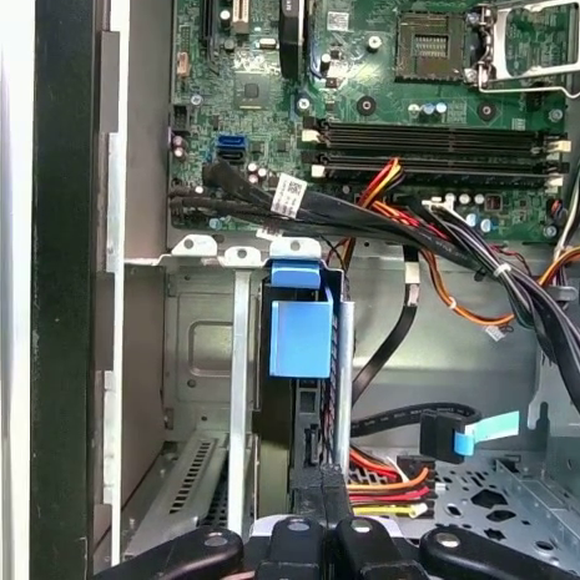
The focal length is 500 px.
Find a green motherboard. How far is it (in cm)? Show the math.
Location: (387, 46)
Opposite edges: (174, 101), (565, 112)
Span in pixels = √((565 - 174)² + (112 - 101)²) = 391 px
True span ≈ 24.1 cm
Distance = focal length × true span / span in pixels = 500 × 24.1 / 391 = 30.8 cm
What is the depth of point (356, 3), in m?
0.30
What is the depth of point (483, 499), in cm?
28.1
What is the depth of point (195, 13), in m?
0.30
